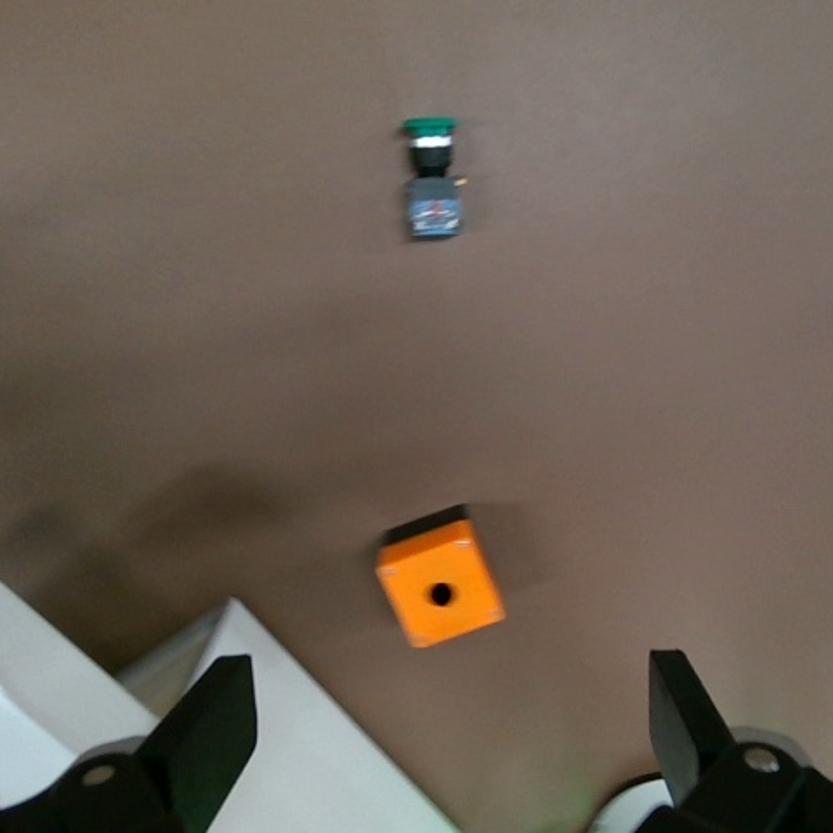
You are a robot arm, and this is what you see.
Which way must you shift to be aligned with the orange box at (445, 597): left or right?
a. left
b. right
a. left

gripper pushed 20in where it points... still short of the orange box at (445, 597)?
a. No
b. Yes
a. No

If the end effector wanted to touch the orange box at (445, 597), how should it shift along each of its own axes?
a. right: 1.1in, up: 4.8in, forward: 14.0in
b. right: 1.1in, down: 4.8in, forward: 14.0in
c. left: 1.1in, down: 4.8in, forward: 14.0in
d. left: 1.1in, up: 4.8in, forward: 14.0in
c. left: 1.1in, down: 4.8in, forward: 14.0in

